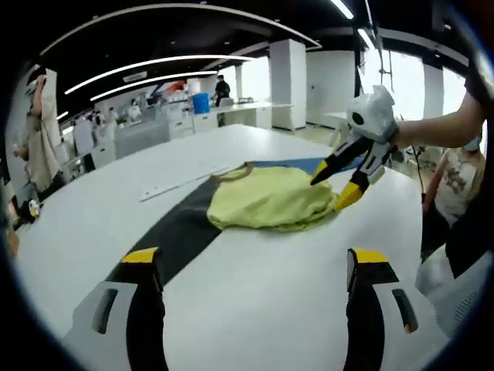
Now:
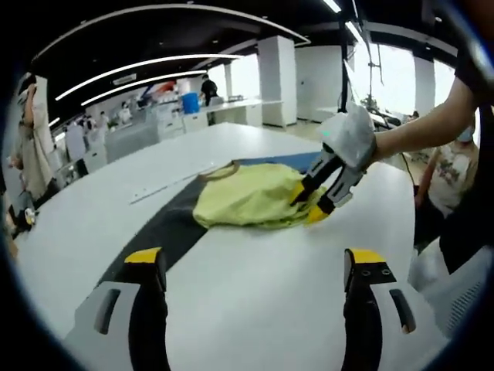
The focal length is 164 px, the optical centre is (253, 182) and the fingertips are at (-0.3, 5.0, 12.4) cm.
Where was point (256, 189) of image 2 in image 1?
[271, 192]
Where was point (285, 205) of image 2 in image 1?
[300, 208]
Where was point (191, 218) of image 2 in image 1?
[204, 219]
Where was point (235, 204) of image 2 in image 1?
[250, 206]
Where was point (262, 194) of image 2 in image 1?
[278, 197]
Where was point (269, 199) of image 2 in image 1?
[284, 203]
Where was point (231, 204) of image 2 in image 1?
[246, 206]
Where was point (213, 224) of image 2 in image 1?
[228, 226]
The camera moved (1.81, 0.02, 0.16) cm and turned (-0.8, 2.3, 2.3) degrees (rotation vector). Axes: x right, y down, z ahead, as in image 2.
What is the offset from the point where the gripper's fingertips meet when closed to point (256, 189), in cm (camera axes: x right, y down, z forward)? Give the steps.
Same point in image 1: (271, 192)
Lens distortion: small
Corrected for the turn = (271, 192) rotated by (0.8, -2.3, -2.3) degrees = (265, 189)
Disparity in x = 265 - 256 = 9 px, too small to triangulate
Depth ≈ 31.4 cm
Right of the camera ≈ 0.6 cm
Down from the camera ≈ 1.5 cm
Offset = (right, down, depth) - fingertips = (0.6, 1.5, 31.4) - (-0.3, 5.0, 12.4) = (0.9, -3.5, 19.0) cm
Would closing now pinch that exact spot? no
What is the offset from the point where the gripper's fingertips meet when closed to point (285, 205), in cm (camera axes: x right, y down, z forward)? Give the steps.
Same point in image 1: (300, 208)
Lens distortion: small
Corrected for the turn = (300, 208) rotated by (0.8, -2.3, -2.3) degrees = (294, 204)
Disparity in x = 294 - 285 = 9 px, too small to triangulate
Depth ≈ 29.4 cm
Right of the camera ≈ 5.8 cm
Down from the camera ≈ 4.4 cm
Offset = (right, down, depth) - fingertips = (5.8, 4.4, 29.4) - (-0.3, 5.0, 12.4) = (6.1, -0.6, 17.0) cm
Would closing now pinch that exact spot? no
